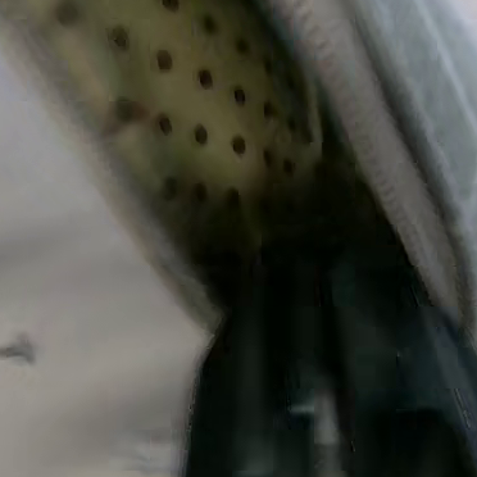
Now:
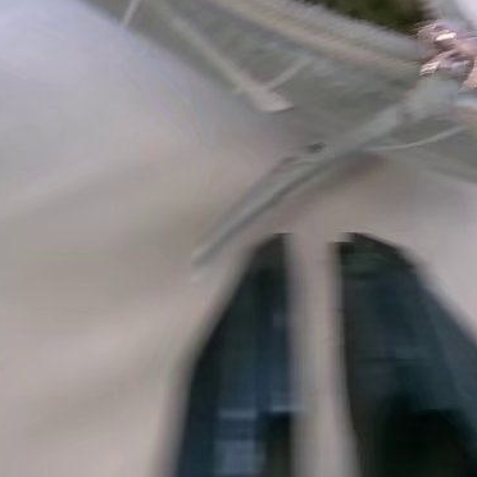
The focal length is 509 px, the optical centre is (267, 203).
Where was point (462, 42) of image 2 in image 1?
moved
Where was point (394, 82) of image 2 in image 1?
moved
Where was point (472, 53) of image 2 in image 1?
moved
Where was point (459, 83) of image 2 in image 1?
moved
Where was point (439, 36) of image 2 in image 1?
moved
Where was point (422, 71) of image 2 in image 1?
moved
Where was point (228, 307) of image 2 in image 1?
on the gripper
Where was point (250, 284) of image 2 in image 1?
on the gripper
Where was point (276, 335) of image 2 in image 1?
on the gripper
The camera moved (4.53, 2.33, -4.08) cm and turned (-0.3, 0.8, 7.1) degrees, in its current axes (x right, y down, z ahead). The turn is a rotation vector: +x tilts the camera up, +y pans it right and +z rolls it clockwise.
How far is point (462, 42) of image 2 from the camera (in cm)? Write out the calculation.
Match in image 1: it moved, so can't triangulate
Depth by eye ≈ 8.6 cm
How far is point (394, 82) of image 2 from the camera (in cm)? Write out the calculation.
Match in image 1: it moved, so can't triangulate
Depth by eye ≈ 8.4 cm
